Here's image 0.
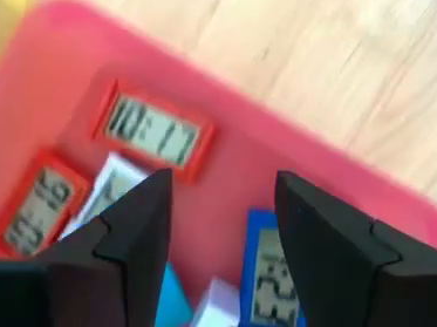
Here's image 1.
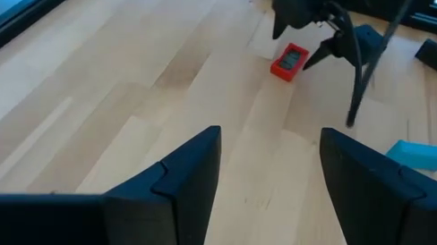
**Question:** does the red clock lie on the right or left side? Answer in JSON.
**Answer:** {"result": "right"}

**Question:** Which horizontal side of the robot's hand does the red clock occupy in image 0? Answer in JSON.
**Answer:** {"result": "left"}

